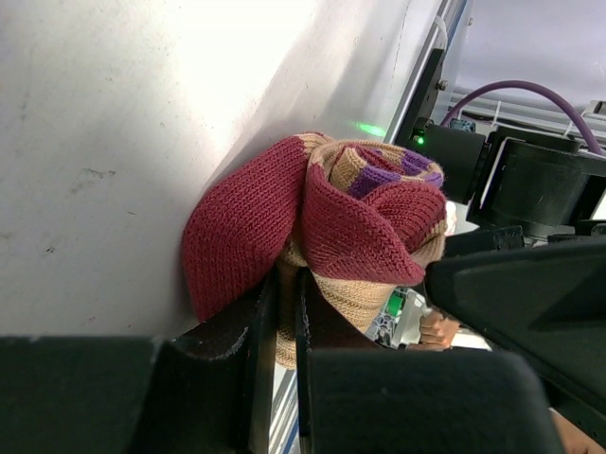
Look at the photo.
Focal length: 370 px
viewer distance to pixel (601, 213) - 27.1 cm
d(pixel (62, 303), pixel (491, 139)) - 31.9 cm
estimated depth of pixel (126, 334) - 9.2 cm
